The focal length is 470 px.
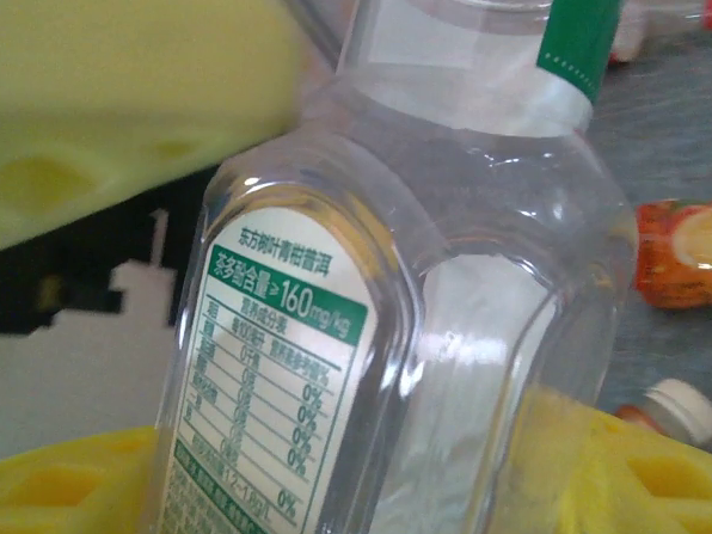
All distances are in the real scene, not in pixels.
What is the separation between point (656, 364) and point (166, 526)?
0.982 feet

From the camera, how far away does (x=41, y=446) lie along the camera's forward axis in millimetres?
411

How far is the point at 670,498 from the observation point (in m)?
0.06

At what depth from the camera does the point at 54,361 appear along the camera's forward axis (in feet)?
1.29

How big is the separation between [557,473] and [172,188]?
147 mm

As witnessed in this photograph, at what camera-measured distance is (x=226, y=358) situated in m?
0.06

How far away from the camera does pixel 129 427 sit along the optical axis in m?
0.45

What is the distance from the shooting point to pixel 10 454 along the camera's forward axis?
39.8 centimetres

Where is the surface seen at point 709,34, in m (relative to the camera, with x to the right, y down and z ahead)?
(0.304, -0.201, 0.396)

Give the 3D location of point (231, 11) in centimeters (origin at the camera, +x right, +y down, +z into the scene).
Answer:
(-1.3, -2.7, 4.9)

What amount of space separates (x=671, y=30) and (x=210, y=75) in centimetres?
51.6

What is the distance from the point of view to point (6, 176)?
4.5 cm

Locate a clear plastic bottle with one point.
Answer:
(446,336)

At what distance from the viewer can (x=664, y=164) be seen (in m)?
0.35

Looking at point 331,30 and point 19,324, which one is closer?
point 19,324

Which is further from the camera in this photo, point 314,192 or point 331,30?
point 331,30

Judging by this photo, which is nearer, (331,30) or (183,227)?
(183,227)

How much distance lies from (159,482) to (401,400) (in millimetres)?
37
